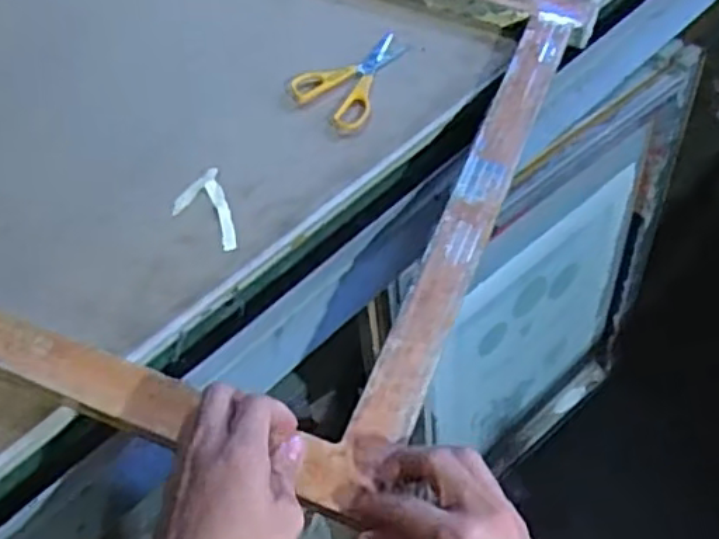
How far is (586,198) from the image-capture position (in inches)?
40.75

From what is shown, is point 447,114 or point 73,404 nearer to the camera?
point 73,404

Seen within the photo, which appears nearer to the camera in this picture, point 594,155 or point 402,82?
point 402,82

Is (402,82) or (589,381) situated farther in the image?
(589,381)

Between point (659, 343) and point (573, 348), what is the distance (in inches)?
11.17

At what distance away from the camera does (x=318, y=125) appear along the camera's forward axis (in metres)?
0.696

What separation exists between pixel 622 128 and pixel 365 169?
0.446m

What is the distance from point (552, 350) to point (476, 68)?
67.4 cm

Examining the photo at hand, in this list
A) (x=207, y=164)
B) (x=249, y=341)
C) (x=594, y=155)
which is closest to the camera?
(x=249, y=341)

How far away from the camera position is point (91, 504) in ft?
1.848

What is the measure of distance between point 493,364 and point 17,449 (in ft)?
2.418

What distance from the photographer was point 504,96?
68.6 cm

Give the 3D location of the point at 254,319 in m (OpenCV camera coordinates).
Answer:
(-0.081, 0.039, 0.630)

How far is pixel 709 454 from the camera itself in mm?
1481

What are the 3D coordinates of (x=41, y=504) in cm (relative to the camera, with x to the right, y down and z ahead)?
(-21.1, 15.6, 53.9)

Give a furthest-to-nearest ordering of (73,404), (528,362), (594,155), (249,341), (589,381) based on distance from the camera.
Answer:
(589,381)
(528,362)
(594,155)
(249,341)
(73,404)

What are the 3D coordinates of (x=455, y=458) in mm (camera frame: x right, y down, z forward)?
(57, 112, 475)

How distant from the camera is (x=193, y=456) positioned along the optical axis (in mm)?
445

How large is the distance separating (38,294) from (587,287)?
876 mm

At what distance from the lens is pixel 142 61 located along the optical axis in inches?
30.12

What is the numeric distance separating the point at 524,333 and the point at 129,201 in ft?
2.249

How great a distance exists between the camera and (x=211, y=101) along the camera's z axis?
2.412 ft

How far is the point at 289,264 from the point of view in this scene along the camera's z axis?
0.647 meters
